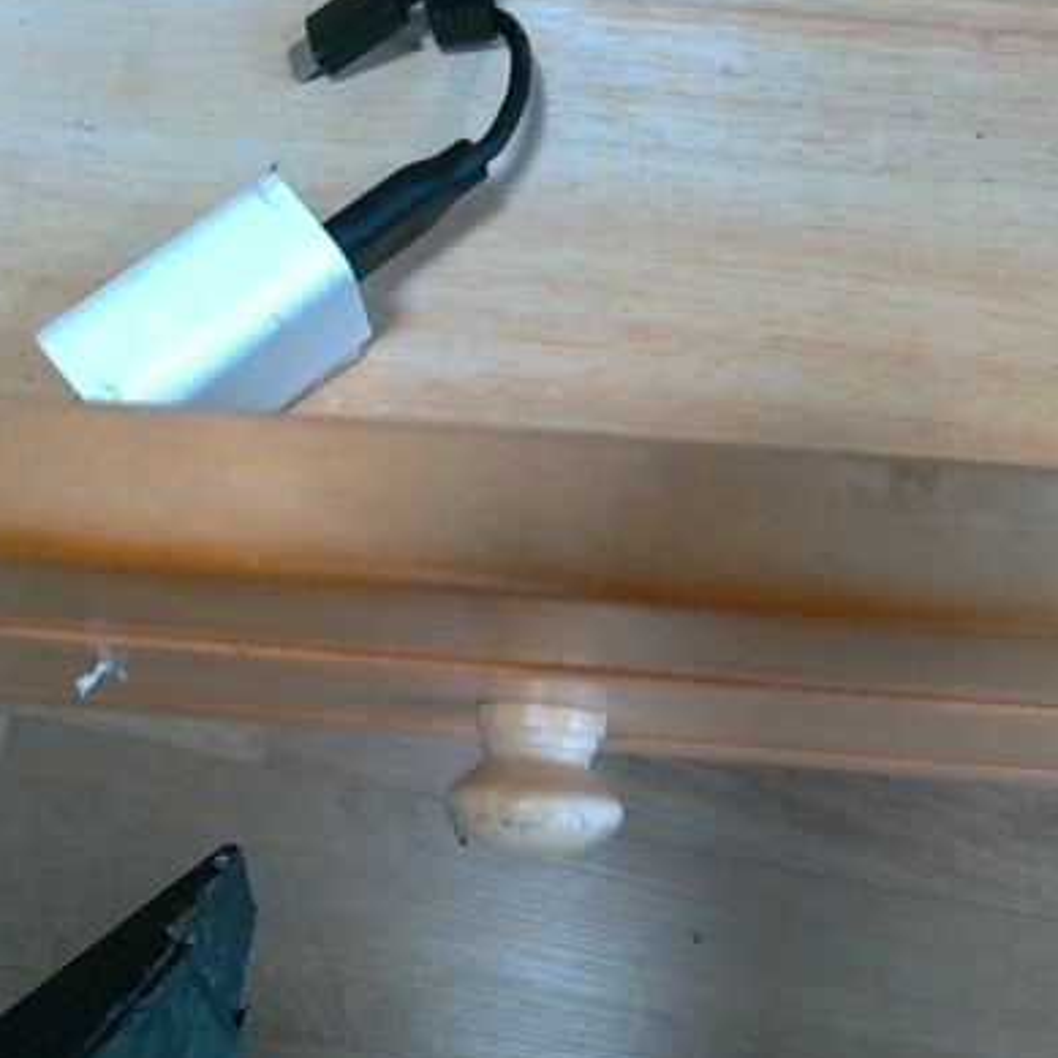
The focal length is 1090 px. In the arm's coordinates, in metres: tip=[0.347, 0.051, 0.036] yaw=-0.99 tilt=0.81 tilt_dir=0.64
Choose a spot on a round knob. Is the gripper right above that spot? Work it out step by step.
Round knob: at (537, 781)
Spot straight below the gripper: (645, 928)
Offset right in the image: about -0.017 m
Offset up in the image: about 0.014 m
Image right, in the arm's axes = (cos(yaw), sin(yaw)) = (cos(-0.99), sin(-0.99)) = (0.549, -0.836)
Image up, in the arm's axes = (-sin(yaw), cos(yaw)) = (0.836, 0.549)
Move = offset right * image right + offset up * image up = -0.017 * (0.549, -0.836) + 0.014 * (0.836, 0.549) = (0.002, 0.022) m
Goal = tip + move = (0.347, 0.051) + (0.002, 0.022) = (0.349, 0.073) m
Distance to move = sqrt(0.002^2 + 0.022^2) = 0.022 m
Lined up (within 0.02 m)? 0.022 >= 0.02, so no
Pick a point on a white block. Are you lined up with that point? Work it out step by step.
White block: at (221, 308)
Spot straight below the gripper: (645, 928)
Offset right in the image: about -0.068 m
Offset up in the image: about 0.086 m
Image right, in the arm's axes = (cos(yaw), sin(yaw)) = (cos(-0.99), sin(-0.99)) = (0.549, -0.836)
Image up, in the arm's axes = (-sin(yaw), cos(yaw)) = (0.836, 0.549)
Move = offset right * image right + offset up * image up = -0.068 * (0.549, -0.836) + 0.086 * (0.836, 0.549) = (0.035, 0.104) m
Goal = tip + move = (0.347, 0.051) + (0.035, 0.104) = (0.382, 0.155) m
Distance to move = sqrt(0.035^2 + 0.104^2) = 0.110 m
Lined up (within 0.02 m)? 0.110 >= 0.02, so no
